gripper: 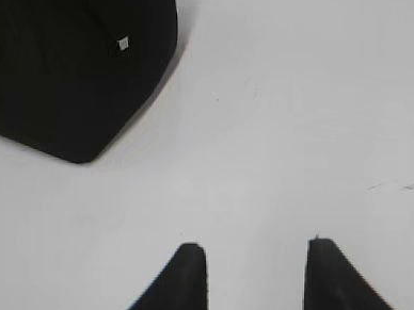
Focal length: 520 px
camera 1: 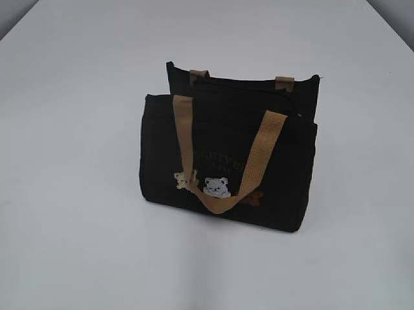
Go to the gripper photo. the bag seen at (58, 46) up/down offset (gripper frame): Up 0.9 cm.
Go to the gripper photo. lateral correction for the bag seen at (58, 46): Left.
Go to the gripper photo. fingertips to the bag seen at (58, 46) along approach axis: 24.5 cm.
